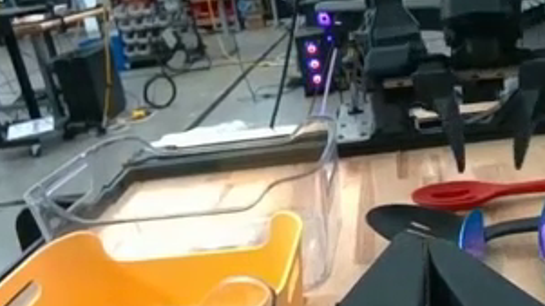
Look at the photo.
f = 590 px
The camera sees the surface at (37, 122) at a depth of 3886mm.
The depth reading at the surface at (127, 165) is 765mm.
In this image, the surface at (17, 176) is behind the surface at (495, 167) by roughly 2583mm.
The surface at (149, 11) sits 4648mm from the camera.
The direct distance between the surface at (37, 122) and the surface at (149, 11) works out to 1274mm.
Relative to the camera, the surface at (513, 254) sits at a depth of 469mm.
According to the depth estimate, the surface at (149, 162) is 765mm from the camera.
